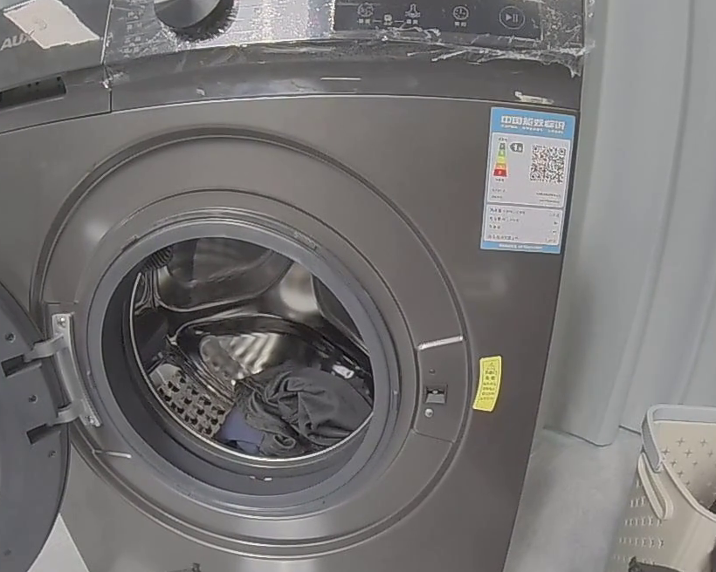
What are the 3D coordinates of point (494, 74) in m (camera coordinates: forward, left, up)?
(0.318, -0.099, 0.162)

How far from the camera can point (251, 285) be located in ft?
2.327

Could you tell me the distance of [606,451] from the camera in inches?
39.70

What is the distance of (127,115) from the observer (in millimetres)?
360

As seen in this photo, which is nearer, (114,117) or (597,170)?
(114,117)

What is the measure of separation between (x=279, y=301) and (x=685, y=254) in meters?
0.901

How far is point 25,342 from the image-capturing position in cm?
39.3

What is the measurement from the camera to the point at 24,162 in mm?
384

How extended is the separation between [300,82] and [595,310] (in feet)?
2.955

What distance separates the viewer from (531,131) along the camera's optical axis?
0.328 meters

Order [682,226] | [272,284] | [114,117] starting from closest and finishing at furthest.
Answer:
[114,117] → [272,284] → [682,226]

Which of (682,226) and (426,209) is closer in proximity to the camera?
(426,209)

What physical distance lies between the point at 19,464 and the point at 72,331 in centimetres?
15.1

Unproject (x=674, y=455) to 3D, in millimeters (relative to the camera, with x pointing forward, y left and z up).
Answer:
(577, -498, -259)

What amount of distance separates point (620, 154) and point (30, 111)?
39.77 inches

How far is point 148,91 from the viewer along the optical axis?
0.351 meters

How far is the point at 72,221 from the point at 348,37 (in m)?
0.301

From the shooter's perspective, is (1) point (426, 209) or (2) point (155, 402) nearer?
(1) point (426, 209)

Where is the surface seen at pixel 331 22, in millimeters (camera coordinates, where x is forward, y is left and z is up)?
(316, 23, 196)

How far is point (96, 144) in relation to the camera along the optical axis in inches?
14.63

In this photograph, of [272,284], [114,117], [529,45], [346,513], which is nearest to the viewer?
[529,45]

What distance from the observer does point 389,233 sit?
1.221 ft

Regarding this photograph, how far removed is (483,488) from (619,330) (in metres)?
0.716
